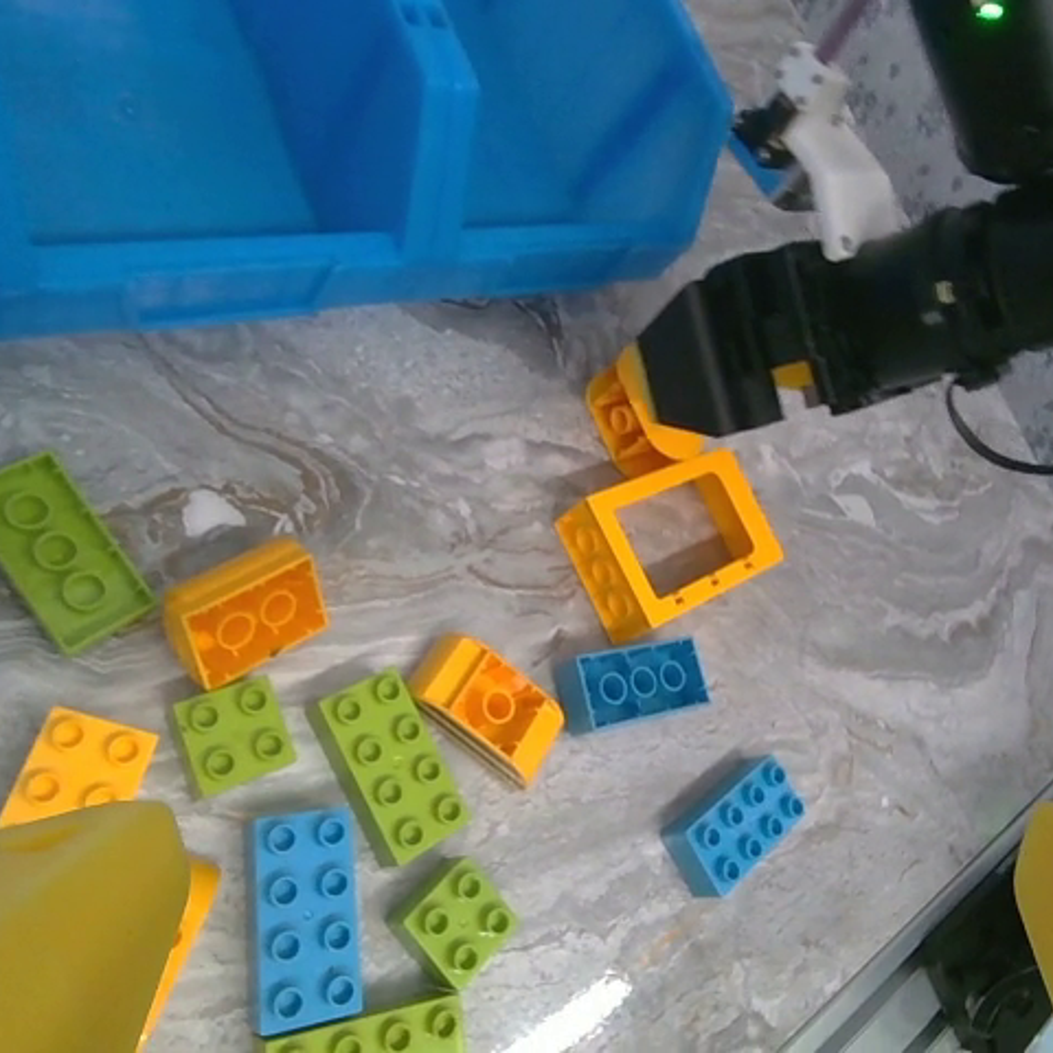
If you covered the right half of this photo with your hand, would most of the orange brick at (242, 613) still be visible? Yes
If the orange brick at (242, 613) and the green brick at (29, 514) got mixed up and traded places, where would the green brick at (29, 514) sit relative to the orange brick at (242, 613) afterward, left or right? Right
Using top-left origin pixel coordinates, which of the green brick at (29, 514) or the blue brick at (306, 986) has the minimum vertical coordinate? The green brick
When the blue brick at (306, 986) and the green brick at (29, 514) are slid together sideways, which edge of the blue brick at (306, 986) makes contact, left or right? Left
